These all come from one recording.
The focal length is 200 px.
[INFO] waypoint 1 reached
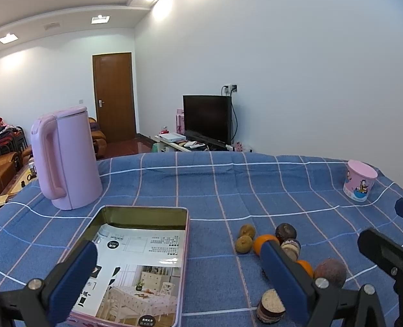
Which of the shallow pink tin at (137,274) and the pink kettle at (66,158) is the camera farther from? The pink kettle
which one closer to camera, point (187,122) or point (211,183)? Point (211,183)
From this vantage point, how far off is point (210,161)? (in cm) 49.8 cm
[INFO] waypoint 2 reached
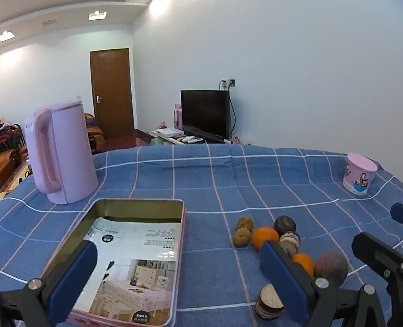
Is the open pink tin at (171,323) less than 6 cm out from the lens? No
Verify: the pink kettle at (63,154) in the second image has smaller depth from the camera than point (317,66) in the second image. Yes
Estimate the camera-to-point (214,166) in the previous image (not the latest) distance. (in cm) 49.0 cm
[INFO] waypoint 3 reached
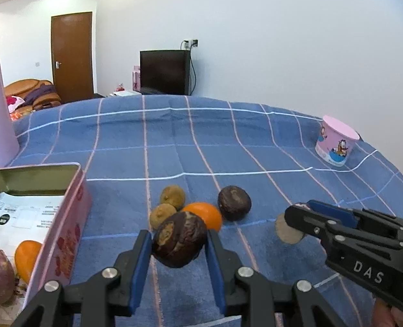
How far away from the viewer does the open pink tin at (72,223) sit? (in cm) 13.9 cm
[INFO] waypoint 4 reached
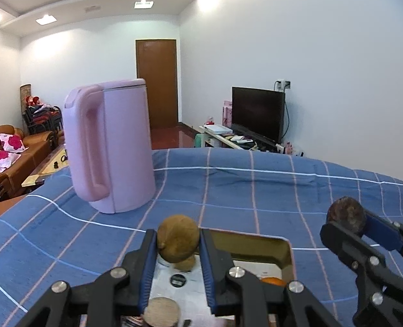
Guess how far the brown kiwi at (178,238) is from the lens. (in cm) 10.2 cm
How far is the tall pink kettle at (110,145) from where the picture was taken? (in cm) 26.4 cm
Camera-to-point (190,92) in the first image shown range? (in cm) 235.6 cm
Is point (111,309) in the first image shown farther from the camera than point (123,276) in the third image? Yes
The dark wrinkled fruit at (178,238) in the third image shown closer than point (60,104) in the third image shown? Yes
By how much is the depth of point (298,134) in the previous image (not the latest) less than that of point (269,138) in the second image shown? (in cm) 109.7 cm
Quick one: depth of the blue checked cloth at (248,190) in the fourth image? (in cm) 36.5 cm
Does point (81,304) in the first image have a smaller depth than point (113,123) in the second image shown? Yes
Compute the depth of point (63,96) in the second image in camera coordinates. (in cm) 314.5 cm
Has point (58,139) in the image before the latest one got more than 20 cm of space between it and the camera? Yes
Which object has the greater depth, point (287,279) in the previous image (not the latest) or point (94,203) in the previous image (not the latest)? Point (94,203) in the previous image (not the latest)
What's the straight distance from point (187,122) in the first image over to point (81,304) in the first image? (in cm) 219.6 cm
